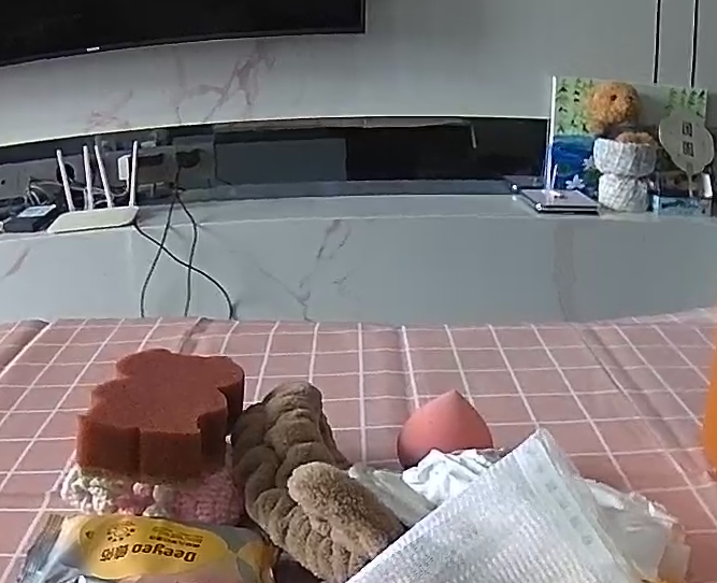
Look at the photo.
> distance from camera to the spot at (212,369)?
18.1 in
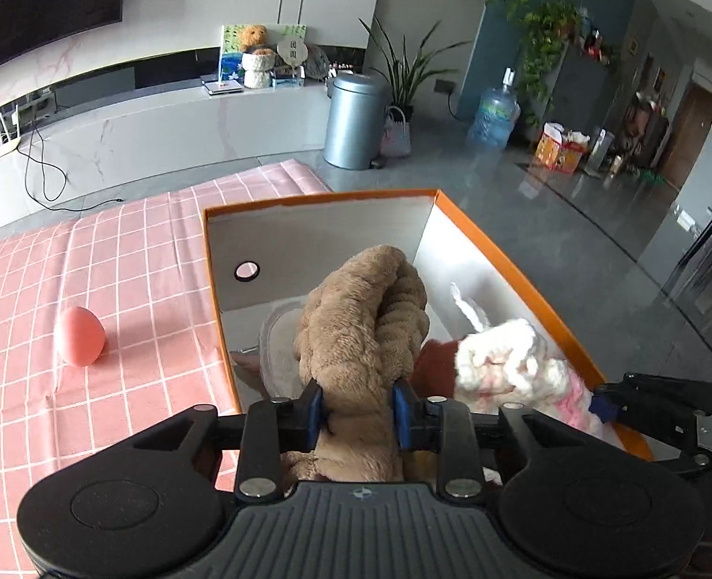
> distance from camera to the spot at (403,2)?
51.9 in
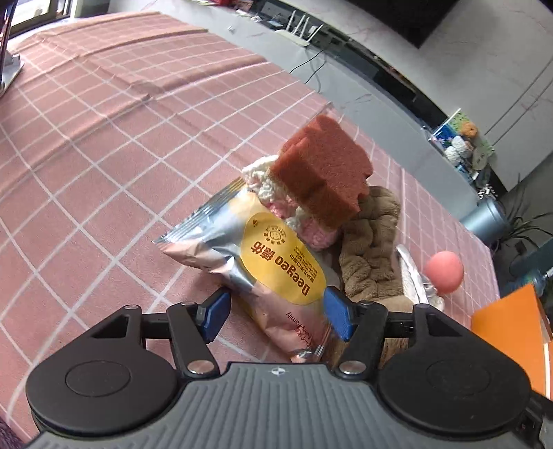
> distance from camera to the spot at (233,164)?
9.5 in
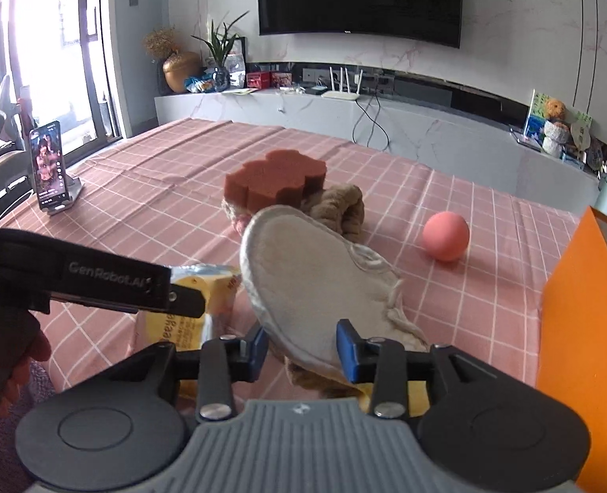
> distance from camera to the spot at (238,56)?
70.2 in
